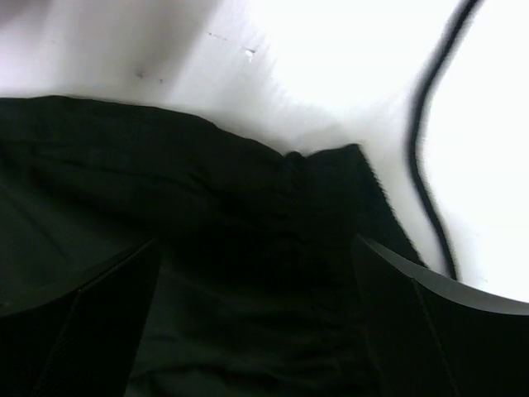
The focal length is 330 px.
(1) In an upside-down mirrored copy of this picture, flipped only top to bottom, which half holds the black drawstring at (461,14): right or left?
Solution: right
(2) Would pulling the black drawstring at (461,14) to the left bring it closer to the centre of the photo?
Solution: yes
